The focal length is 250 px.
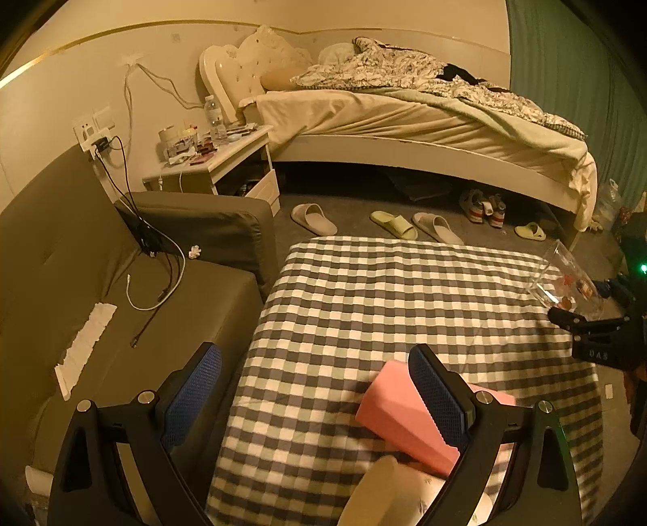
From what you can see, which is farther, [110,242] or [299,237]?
[299,237]

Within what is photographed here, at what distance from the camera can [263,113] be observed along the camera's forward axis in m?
1.02

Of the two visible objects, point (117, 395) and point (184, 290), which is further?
point (184, 290)

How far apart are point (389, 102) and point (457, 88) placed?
1.261ft

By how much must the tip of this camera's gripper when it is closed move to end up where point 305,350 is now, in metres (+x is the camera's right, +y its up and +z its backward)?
(-0.007, -0.028, -0.077)

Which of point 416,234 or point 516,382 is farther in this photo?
point 416,234

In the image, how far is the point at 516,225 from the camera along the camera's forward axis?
1.05 metres

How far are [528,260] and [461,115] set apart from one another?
0.90m

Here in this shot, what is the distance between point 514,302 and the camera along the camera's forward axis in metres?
0.21

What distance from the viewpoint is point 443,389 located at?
76 millimetres

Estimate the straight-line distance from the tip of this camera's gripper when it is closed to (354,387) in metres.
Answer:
0.08

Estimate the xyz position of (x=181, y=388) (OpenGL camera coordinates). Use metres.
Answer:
(-0.048, -0.040, -0.074)

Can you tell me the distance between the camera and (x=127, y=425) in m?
0.05

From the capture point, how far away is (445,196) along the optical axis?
1.26 meters

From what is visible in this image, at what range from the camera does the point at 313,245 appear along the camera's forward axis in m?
0.30

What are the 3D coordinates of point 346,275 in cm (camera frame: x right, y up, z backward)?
(3.4, 0.2, -26.2)

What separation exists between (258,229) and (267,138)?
716 mm

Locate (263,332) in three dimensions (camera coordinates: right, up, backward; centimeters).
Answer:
(-4.7, -5.1, -22.5)

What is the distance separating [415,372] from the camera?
0.333 ft

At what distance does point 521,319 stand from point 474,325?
0.222 ft

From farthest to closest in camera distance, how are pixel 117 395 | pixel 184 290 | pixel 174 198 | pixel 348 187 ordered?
pixel 348 187 > pixel 174 198 > pixel 184 290 > pixel 117 395

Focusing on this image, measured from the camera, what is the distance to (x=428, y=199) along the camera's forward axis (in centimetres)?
125.4

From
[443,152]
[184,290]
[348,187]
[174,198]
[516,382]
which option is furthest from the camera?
[348,187]

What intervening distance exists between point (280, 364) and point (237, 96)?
4.397 feet

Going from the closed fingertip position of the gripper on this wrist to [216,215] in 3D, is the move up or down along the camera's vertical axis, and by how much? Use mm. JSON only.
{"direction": "up", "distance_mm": 178}

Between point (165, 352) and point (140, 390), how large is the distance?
0.340 ft

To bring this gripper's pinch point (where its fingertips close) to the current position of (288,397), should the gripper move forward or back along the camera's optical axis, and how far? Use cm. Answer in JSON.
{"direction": "forward", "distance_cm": 5.0}
